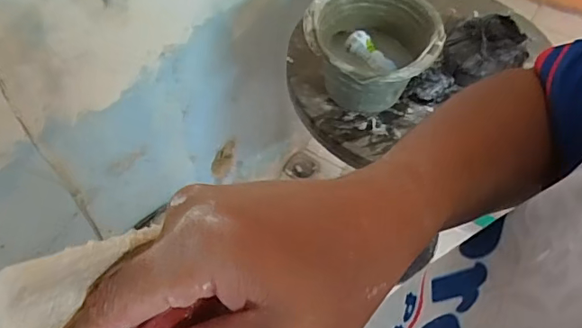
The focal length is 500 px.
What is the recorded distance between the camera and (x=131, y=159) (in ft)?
3.55

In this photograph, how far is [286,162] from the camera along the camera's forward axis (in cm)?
184.6

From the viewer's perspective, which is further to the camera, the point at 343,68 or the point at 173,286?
the point at 343,68

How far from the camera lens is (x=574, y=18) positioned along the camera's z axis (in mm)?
2189

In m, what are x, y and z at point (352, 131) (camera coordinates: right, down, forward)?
(0.121, -0.064, 0.982)

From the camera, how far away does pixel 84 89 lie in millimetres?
874

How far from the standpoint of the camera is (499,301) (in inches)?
10.10

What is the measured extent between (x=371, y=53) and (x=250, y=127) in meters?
0.53

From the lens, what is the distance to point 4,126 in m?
0.78

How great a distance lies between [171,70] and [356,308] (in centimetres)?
91.8

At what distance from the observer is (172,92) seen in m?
1.09

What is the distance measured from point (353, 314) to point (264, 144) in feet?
4.47

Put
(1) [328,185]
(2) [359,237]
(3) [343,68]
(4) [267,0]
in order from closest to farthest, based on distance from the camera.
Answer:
(2) [359,237] → (1) [328,185] → (3) [343,68] → (4) [267,0]

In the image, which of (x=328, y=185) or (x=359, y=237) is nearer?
(x=359, y=237)

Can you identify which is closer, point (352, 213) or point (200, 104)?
point (352, 213)

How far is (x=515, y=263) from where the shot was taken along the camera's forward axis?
0.26 m

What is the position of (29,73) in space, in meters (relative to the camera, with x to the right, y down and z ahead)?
(-0.397, -0.138, 0.775)

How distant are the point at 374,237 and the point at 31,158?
79.1 centimetres

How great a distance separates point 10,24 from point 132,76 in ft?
0.86

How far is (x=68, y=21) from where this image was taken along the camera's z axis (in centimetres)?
77.8

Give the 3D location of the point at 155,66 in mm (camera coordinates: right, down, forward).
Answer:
(-264, -191, 991)

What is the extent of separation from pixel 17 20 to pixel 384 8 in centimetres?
65.7

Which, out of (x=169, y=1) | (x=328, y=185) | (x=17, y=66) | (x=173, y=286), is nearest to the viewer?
(x=173, y=286)
